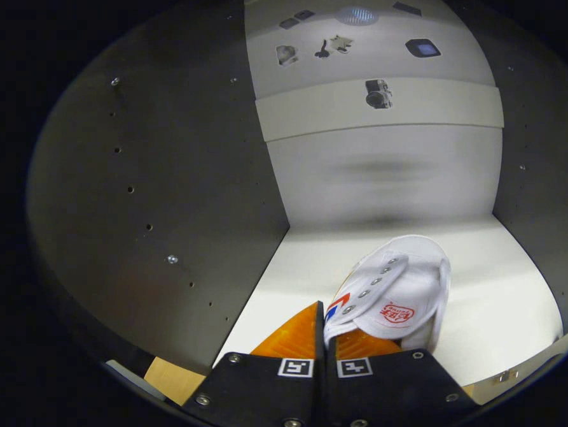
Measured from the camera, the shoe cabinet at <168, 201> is 6.1 inches away.
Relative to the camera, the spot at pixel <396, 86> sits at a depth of 7.2 inches.
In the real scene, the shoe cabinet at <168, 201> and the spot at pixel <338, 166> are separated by 8.4 inches, point to point.
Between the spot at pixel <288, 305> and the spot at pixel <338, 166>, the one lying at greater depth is the spot at pixel <338, 166>.
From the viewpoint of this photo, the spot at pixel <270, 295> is 8.8 inches away.
